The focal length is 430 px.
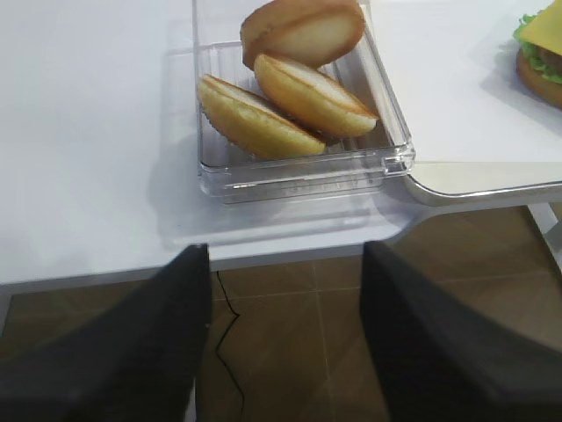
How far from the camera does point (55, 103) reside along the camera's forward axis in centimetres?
36.4

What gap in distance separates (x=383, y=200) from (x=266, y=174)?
3.73 inches

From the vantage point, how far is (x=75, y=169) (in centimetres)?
32.4

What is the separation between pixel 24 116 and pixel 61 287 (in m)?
0.159

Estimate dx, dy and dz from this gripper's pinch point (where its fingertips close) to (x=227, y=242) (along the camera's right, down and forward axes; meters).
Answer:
(-0.037, 0.006, 0.167)

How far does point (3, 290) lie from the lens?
0.279m

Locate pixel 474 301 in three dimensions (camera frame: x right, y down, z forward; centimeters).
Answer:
(50.5, 29.1, 113.7)

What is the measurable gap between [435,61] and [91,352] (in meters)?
0.387

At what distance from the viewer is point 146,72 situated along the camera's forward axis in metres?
0.384

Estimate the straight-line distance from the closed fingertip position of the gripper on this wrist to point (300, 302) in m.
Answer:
1.043

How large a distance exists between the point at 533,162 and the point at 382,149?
13.7 cm

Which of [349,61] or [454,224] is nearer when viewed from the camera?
[349,61]

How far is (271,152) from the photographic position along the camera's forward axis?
25.8cm

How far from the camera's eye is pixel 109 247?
0.287 m

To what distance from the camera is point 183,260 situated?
10.5 cm

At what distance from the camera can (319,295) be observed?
1.139 m

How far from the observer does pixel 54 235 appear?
0.293 meters

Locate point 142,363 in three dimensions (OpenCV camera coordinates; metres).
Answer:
(-0.021, 0.026, 0.067)

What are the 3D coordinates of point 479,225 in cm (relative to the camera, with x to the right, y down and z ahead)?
(57.7, 10.1, 126.4)

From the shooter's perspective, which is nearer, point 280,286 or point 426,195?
point 426,195

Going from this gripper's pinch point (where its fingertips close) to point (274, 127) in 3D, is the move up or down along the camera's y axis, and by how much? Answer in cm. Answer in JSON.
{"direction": "up", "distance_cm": 6.5}

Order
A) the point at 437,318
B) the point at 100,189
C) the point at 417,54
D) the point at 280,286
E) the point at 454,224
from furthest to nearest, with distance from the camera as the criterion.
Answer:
1. the point at 454,224
2. the point at 280,286
3. the point at 417,54
4. the point at 100,189
5. the point at 437,318

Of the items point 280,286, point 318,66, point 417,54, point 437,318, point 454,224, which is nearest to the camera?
point 437,318

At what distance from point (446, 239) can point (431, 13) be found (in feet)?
3.062

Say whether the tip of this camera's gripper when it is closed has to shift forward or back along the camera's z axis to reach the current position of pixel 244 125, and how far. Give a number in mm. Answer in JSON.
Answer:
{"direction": "forward", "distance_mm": 127}

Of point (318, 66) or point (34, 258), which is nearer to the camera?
point (34, 258)

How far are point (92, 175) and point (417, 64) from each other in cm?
28.6
